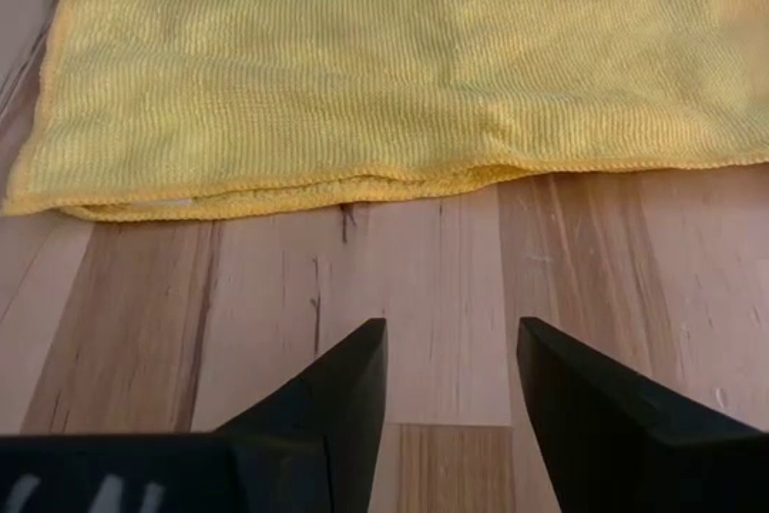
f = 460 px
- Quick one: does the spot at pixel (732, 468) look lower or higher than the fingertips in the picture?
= lower
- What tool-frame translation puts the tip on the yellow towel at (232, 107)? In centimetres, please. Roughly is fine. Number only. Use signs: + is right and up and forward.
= (-7, 5, 8)
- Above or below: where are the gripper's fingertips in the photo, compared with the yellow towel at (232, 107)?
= below
